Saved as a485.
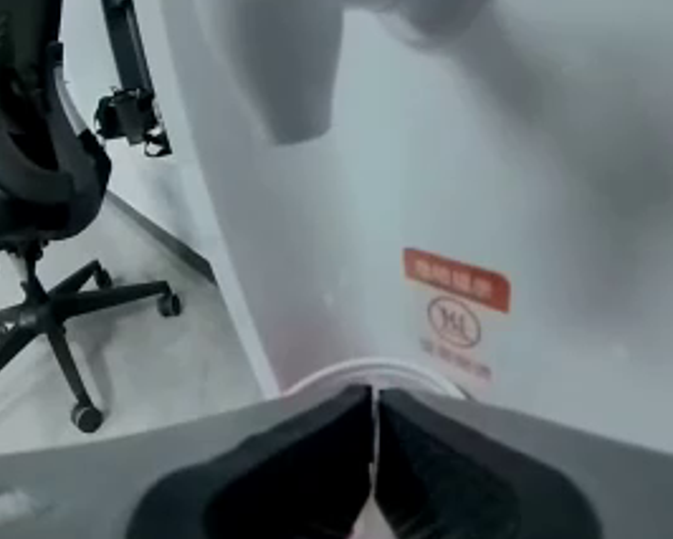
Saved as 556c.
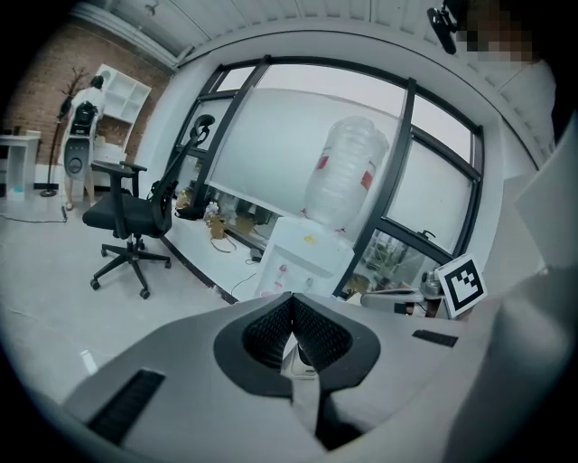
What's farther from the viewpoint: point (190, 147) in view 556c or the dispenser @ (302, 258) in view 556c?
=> point (190, 147) in view 556c
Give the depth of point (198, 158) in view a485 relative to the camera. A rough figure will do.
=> 116 mm
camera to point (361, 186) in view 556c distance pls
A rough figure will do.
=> 468 mm
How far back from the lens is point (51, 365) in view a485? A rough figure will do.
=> 949 mm
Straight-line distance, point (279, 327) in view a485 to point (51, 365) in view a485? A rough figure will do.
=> 1131 mm
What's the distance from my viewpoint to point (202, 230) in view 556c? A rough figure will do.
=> 1127 mm
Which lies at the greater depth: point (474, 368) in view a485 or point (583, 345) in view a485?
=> point (474, 368) in view a485
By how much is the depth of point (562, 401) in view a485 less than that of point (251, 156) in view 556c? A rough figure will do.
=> 1118 mm
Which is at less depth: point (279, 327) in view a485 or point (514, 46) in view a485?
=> point (514, 46) in view a485
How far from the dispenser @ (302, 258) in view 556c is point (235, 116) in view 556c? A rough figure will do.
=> 1702 mm
